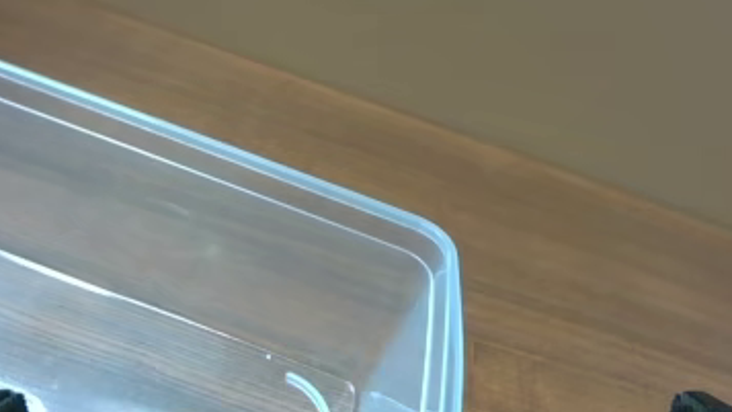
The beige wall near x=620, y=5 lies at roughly 21.8 inches from the camera.
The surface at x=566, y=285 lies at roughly 18.5 inches from the camera.
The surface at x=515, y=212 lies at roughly 21.1 inches from the camera.
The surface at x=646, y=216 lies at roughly 24.0 inches from the camera.
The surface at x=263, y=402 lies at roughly 12.0 inches from the camera.
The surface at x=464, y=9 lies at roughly 22.5 inches from the camera.
